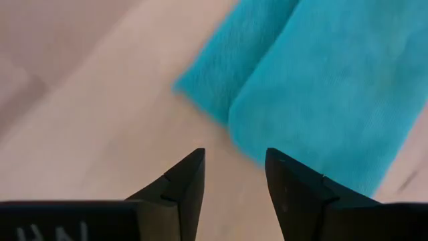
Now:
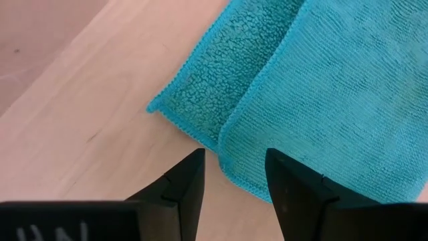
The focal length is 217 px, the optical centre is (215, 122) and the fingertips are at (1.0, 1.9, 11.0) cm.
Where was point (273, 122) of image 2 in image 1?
[273, 102]
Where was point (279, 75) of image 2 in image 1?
[278, 62]
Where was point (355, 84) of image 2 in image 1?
[341, 70]
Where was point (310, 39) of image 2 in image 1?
[305, 32]
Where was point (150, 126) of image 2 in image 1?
[173, 103]
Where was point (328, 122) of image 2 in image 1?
[318, 102]
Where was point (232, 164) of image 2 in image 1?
[240, 136]
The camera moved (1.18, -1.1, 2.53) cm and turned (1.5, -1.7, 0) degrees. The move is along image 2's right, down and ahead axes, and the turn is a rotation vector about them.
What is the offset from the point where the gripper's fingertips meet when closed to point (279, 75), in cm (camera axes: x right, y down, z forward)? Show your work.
Match in image 1: (278, 62)
Lens distortion: small
With the camera's turn undone = (278, 62) rotated by (-1.5, 1.7, 0) degrees = (285, 68)
Shift in y = 68 - 75 = -7 px, too small to triangulate
Estimated depth: about 12.5 cm
Right of the camera = (x - centre x) * depth / focal length = (279 - 215) * 12.5 / 217 = 3.7 cm
Down from the camera = (y - centre y) * depth / focal length = (75 - 122) * 12.5 / 217 = -2.7 cm
From the fingertips = (right, down, depth) - fingertips = (3.7, -2.7, 12.5) - (1.0, 1.9, 11.0) = (2.7, -4.6, 1.5) cm
Between the fingers? no
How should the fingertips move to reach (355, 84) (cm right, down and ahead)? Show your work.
Match in image 1: (341, 70)
Lens distortion: small
With the camera's turn undone = (341, 70) rotated by (-1.5, 1.7, 0) degrees = (349, 75)
Shift in y = 75 - 84 = -9 px, too small to triangulate
Estimated depth: about 13.2 cm
Right of the camera = (x - centre x) * depth / focal length = (355 - 215) * 13.2 / 217 = 8.5 cm
Down from the camera = (y - centre y) * depth / focal length = (84 - 122) * 13.2 / 217 = -2.3 cm
From the fingertips = (right, down, depth) - fingertips = (8.5, -2.3, 13.2) - (1.0, 1.9, 11.0) = (7.5, -4.2, 2.2) cm
Between the fingers? no
